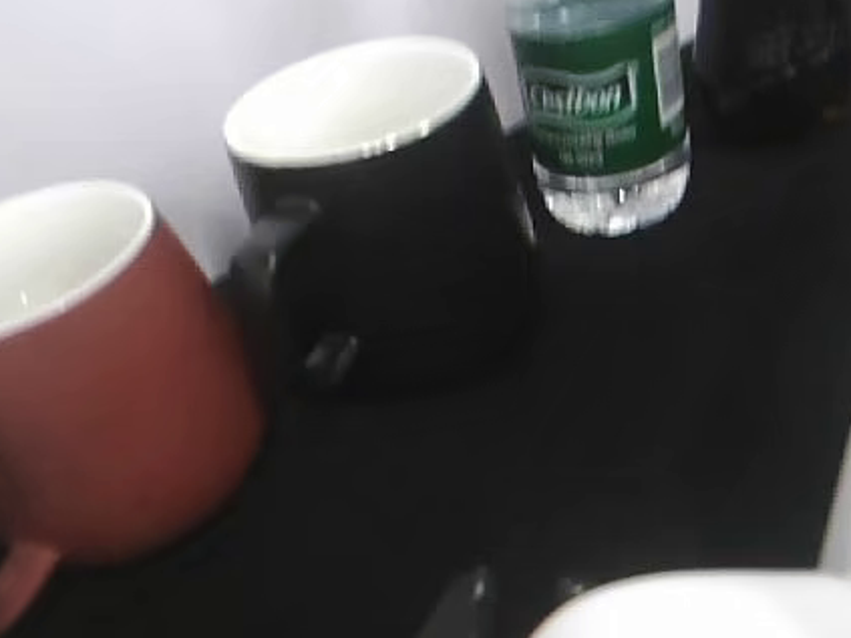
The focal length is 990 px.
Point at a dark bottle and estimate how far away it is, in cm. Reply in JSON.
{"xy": [767, 25], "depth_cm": 32.0}
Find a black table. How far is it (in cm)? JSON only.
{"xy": [662, 397], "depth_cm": 24.8}
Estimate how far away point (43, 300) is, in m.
0.258
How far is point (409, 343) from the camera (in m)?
0.262
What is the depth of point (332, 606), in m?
0.218
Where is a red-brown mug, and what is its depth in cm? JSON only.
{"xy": [61, 387], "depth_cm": 21.5}
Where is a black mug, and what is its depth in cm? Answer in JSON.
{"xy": [391, 206], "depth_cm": 24.3}
